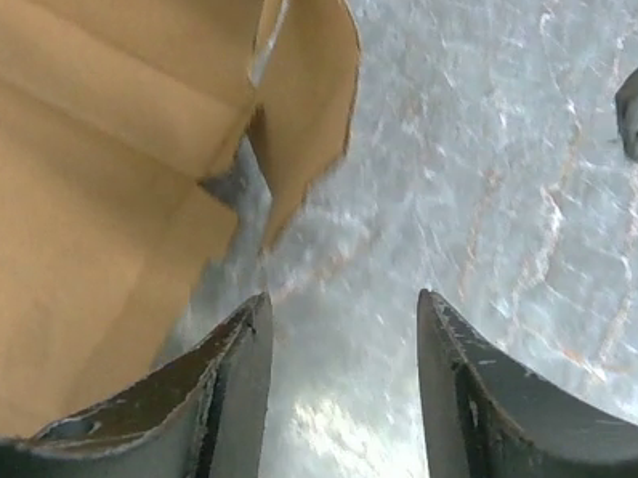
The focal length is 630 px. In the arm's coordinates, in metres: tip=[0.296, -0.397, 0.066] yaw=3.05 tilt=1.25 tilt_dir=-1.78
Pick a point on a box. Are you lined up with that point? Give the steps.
Box: at (55, 12)
Going straight down, the gripper lands at: (287, 348)
Offset right in the picture ≈ -0.081 m
Offset up in the picture ≈ 0.100 m
Picture right, in the arm's axes = (cos(yaw), sin(yaw)) = (cos(3.05), sin(3.05)) = (-0.996, 0.091)
Picture up, in the arm's axes = (-sin(yaw), cos(yaw)) = (-0.091, -0.996)
Move = offset right · picture right + offset up · picture up = -0.081 · (-0.996, 0.091) + 0.100 · (-0.091, -0.996) = (0.072, -0.107) m
New position = tip + move = (0.296, -0.397) + (0.072, -0.107) = (0.368, -0.504) m
Distance to move = √(0.072² + (-0.107)²) = 0.129 m
Lined up (within 0.02 m)? 0.129 ≥ 0.02, so no
